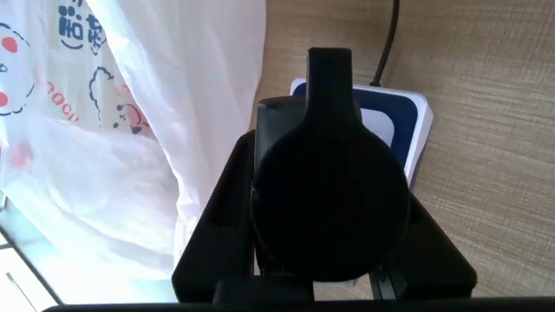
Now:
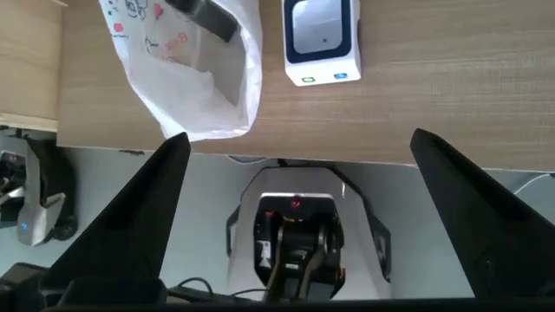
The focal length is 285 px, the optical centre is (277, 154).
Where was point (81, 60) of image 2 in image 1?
hidden
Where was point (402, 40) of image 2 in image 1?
[492, 212]
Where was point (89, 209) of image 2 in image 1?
hidden
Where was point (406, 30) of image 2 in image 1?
[505, 197]
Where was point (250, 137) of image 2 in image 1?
hidden
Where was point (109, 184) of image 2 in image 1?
hidden
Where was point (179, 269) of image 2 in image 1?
hidden
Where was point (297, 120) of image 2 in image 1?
hidden
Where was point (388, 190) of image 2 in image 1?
hidden
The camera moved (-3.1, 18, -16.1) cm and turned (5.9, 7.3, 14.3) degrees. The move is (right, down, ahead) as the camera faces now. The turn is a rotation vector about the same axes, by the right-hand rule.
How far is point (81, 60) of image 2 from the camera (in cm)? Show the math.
Same point in image 1: hidden, so can't triangulate
Depth ~ 63.6 cm
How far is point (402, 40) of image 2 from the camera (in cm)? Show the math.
Same point in image 1: (492, 212)
Lens distortion: small
Without the rotation = (492, 212) rotated by (-5.9, -7.3, -14.3) degrees = (453, 189)
Shift in y = 189 - 40 = 149 px
Pixels from centre = 189 - 154 = 35 px
Depth = (focal length * move down - pixels from centre * move ahead) / shift = (285 * 18 - 35 * (-16.1)) / 149 = (5130 - (-563.5)) / 149 = 5693.5 / 149 = 38.2 cm
